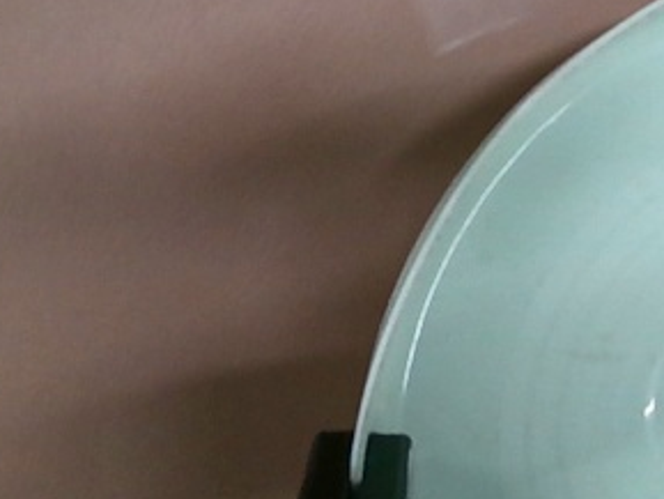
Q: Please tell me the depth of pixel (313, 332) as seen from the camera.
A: 20.7 centimetres
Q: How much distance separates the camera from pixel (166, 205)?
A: 20.0 centimetres
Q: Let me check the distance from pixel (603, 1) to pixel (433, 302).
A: 8.5 centimetres
